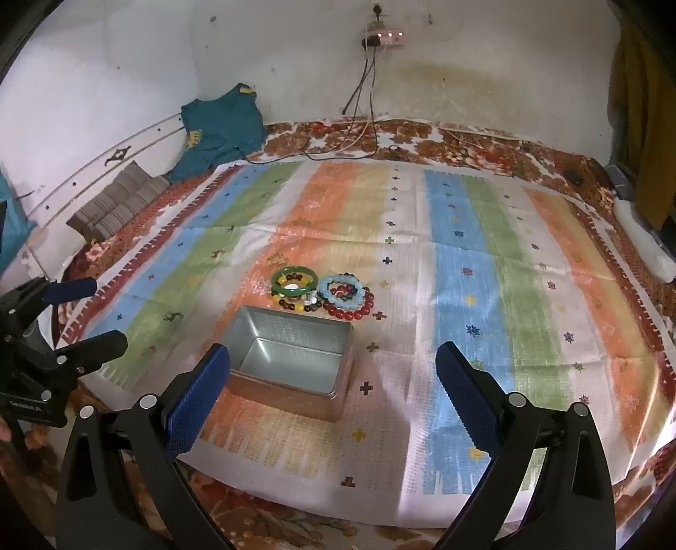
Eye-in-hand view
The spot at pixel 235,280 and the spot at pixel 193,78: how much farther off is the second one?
19.6 inches

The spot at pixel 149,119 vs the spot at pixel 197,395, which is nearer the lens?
the spot at pixel 197,395

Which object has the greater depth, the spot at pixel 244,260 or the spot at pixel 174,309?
the spot at pixel 244,260

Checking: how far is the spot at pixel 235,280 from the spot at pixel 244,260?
2.1 inches

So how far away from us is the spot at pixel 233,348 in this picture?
11.2 inches

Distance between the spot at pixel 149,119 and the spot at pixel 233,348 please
46.3 inches

